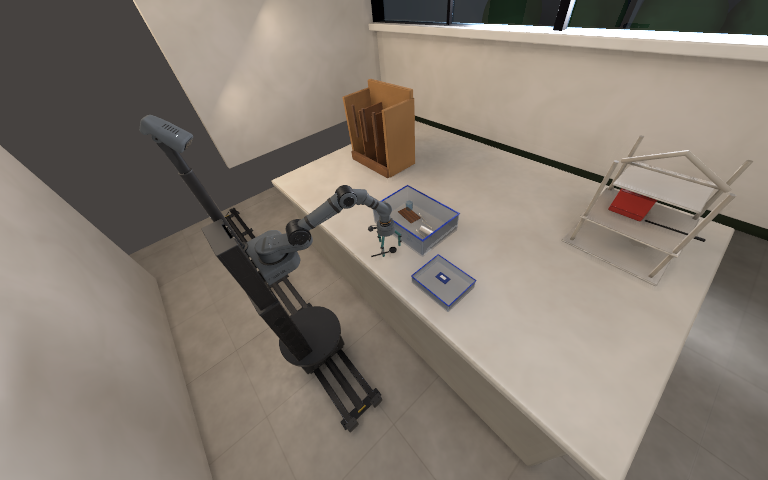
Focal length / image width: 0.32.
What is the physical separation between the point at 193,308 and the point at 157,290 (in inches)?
19.28

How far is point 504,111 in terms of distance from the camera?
230.0cm

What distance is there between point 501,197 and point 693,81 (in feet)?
3.602

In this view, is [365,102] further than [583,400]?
Yes

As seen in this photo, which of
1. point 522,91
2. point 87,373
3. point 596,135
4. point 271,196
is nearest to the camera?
point 87,373

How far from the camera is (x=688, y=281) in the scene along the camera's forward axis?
4.400 feet

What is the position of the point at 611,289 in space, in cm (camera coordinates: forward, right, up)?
(135.0, 114.1, -24.8)

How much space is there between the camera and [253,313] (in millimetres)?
2359

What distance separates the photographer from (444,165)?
2.304m

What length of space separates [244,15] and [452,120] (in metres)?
1.991

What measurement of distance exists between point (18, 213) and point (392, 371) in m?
2.381

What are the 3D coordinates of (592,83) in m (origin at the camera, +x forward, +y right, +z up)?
(1.766, 1.368, 1.027)

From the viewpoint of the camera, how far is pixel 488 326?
4.184ft

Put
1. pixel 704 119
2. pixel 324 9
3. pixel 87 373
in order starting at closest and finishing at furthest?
pixel 87 373 < pixel 704 119 < pixel 324 9

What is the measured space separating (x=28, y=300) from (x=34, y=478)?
784mm

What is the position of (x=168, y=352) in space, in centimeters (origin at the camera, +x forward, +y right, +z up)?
(204.2, -163.6, -85.4)

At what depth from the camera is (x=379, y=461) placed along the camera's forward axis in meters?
1.572

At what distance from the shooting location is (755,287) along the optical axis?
2.098m

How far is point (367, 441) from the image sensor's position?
164.4cm

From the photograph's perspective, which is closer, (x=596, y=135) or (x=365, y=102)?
(x=596, y=135)

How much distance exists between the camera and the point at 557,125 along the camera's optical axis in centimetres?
204.9

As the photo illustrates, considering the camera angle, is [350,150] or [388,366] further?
[350,150]

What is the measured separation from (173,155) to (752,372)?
3.414 metres
